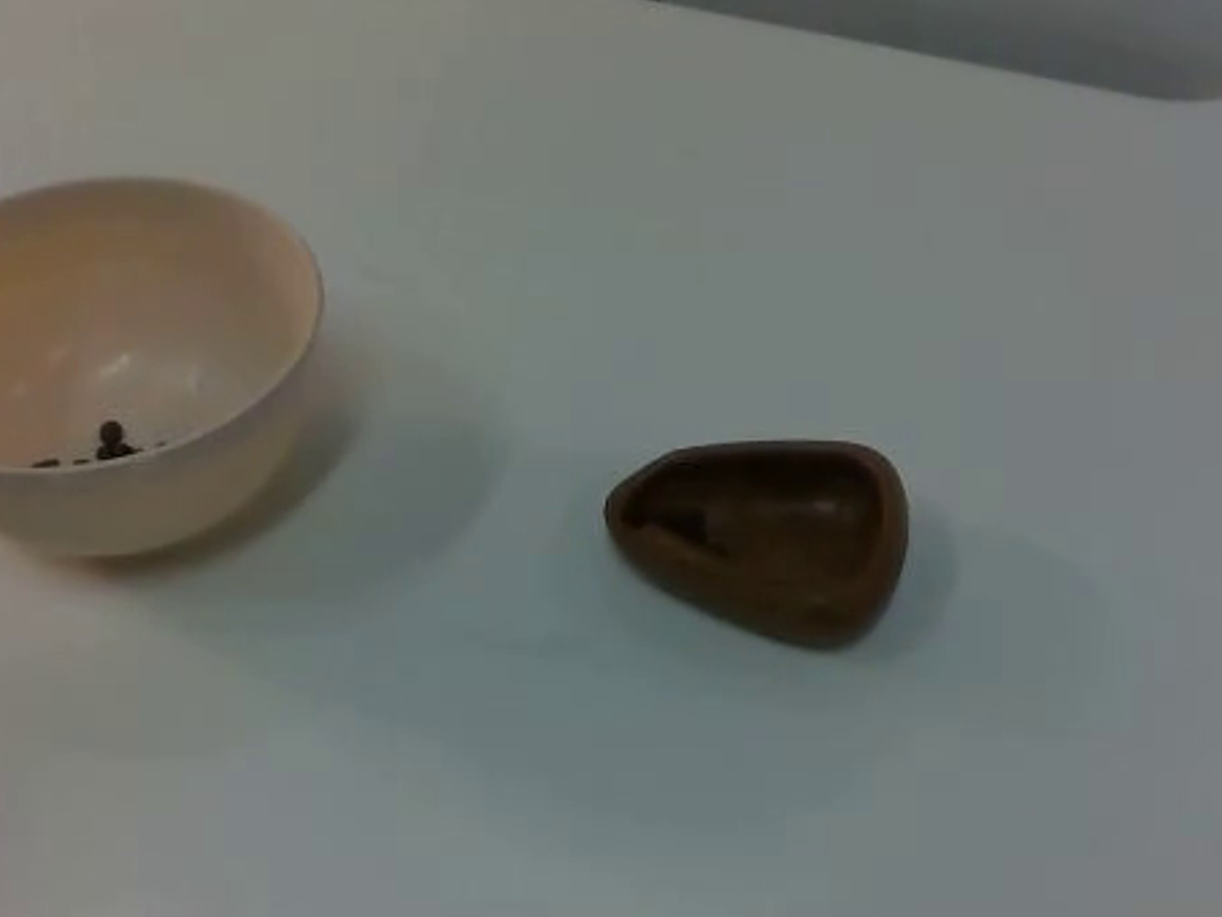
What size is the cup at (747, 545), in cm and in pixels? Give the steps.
True size ≈ 8.9 cm
Opposite edges: (615, 545), (907, 545)
Apparent size = 907 - 615 = 292 px
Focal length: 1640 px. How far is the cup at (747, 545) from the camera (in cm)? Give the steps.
Depth = focal length * true size / apparent size = 1640 * 8.9 / 292 = 50.0 cm
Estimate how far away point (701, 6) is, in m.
0.79
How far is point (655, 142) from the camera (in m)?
0.69
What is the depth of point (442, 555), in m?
0.54
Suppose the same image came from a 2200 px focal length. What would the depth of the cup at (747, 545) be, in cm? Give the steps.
Depth = focal length * true size / apparent size = 2200 * 8.9 / 292 = 67.1 cm
